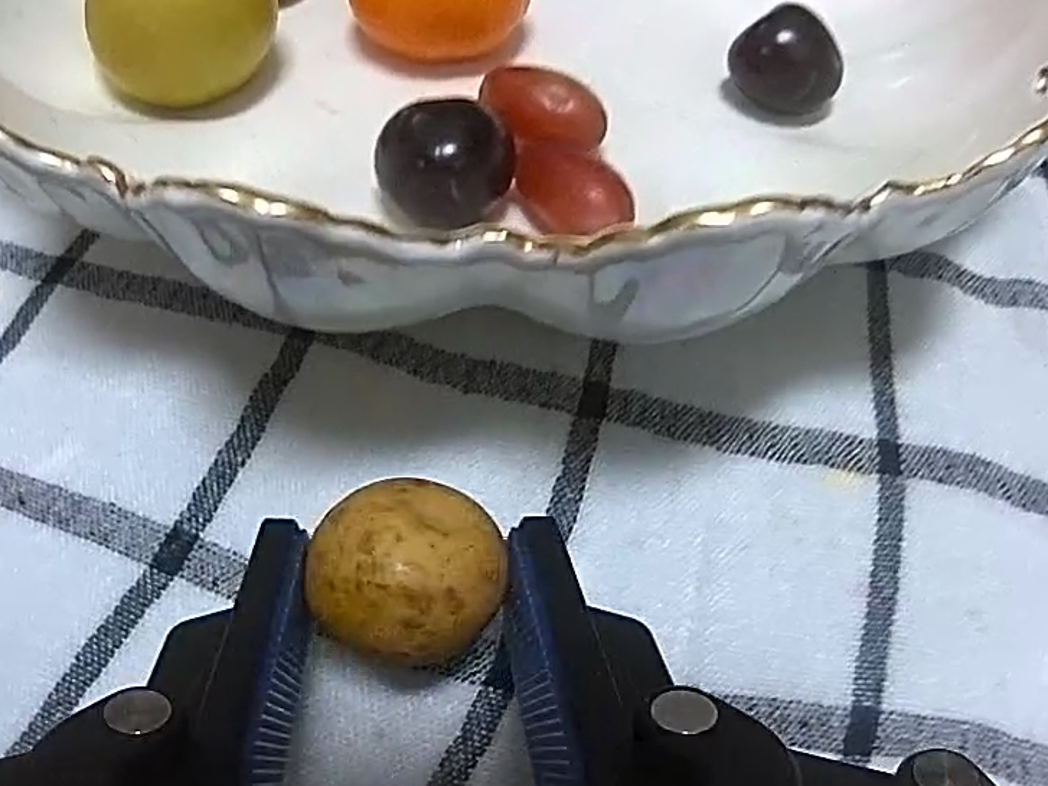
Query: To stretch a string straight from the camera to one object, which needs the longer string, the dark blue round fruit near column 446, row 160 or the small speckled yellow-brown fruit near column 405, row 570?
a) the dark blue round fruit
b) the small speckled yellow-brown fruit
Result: a)
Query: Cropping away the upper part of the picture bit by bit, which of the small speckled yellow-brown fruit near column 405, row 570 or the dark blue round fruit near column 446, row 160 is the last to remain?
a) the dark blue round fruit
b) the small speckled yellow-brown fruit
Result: b)
